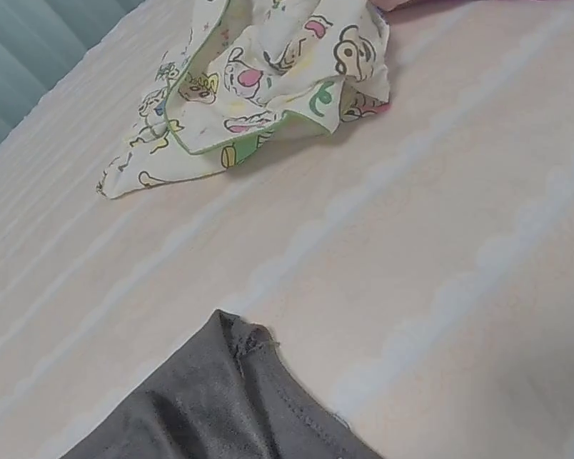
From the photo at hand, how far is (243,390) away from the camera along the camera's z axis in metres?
0.153

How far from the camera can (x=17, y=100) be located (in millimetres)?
1153

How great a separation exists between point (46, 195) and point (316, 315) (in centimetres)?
42.2

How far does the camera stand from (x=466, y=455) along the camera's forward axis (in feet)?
0.393

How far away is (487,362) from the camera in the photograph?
14.0 centimetres

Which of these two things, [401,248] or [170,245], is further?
[170,245]

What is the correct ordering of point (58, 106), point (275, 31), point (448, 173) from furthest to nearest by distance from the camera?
1. point (58, 106)
2. point (275, 31)
3. point (448, 173)

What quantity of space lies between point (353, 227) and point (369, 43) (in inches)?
4.63

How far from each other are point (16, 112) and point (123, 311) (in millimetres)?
1390

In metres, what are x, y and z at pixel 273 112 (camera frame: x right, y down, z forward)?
(-0.006, -0.075, 0.247)

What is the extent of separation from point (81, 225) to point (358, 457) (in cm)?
31.8

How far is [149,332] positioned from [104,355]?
0.122 feet

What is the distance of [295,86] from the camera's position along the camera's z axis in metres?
0.230

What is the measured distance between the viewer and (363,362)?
0.155m

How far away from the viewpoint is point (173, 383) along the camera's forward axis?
168 millimetres

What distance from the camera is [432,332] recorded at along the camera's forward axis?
156 mm

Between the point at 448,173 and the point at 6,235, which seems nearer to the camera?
the point at 448,173

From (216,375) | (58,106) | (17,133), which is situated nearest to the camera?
(216,375)

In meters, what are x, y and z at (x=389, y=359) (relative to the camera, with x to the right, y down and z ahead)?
(0.045, 0.051, 0.153)

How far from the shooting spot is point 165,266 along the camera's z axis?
238 millimetres

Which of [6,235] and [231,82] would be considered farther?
[6,235]

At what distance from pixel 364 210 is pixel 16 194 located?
0.556 metres

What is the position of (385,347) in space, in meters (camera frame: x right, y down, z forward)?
(0.044, 0.048, 0.157)
